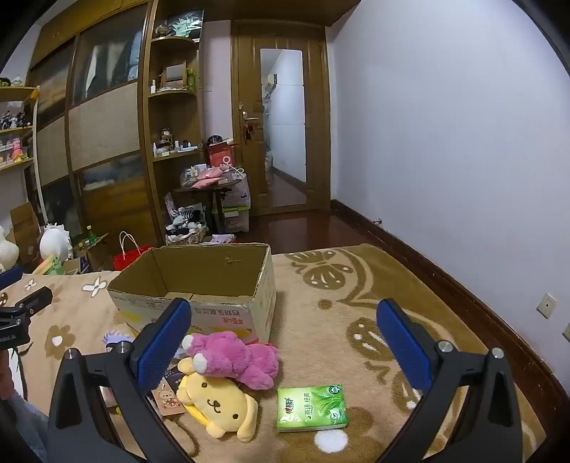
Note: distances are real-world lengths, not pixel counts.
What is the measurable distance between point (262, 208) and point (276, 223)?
0.838 feet

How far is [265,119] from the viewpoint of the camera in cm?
183.9

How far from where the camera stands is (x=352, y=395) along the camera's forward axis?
0.208m

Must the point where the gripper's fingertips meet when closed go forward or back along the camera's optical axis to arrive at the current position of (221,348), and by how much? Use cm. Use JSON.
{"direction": "forward", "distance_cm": 7.2}

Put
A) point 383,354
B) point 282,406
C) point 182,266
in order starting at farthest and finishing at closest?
point 182,266
point 383,354
point 282,406

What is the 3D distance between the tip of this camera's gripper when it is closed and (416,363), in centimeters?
8.5

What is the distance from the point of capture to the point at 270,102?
177.5 cm

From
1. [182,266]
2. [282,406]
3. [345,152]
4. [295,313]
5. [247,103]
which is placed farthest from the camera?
[345,152]

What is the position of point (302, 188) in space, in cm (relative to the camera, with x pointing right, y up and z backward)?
(18.4, 48.3, -220.4)

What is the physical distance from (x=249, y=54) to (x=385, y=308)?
7.196ft

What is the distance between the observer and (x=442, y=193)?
93.1 centimetres

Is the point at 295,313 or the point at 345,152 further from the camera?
the point at 345,152

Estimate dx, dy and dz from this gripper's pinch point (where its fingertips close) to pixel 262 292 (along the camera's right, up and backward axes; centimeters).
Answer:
(-2.9, -3.7, -14.9)

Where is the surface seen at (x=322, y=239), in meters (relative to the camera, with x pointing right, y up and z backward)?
(0.299, -0.025, -1.695)

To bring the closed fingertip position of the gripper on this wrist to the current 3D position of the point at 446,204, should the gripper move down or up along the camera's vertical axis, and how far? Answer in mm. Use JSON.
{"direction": "up", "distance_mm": 204}

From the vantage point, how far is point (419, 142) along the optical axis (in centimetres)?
101.9

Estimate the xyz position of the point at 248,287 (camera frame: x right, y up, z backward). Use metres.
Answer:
(-0.065, -0.094, -0.389)

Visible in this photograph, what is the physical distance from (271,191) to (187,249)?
1.856 metres

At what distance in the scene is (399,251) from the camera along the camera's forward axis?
1343mm

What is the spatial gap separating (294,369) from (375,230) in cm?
153.9

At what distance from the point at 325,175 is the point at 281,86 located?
998 millimetres

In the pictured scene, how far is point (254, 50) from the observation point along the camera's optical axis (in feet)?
4.750

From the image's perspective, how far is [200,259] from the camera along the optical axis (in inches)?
14.68

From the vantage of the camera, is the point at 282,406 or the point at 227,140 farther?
the point at 227,140

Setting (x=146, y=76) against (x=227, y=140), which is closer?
(x=146, y=76)

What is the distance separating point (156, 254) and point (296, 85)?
202.3 centimetres

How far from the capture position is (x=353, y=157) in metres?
1.769
